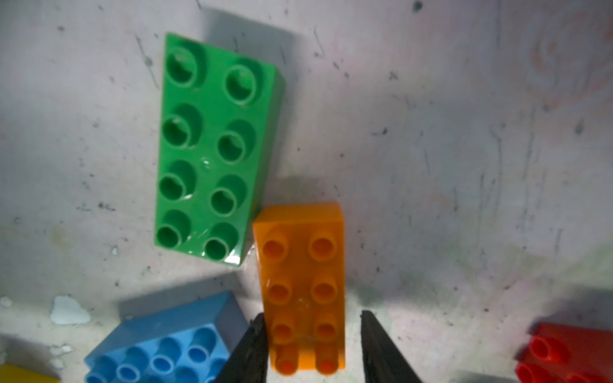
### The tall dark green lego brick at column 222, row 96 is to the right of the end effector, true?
No

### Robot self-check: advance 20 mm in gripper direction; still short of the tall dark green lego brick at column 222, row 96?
No

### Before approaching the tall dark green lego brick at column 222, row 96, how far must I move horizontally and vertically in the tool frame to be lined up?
Left: 27 mm, up: 84 mm

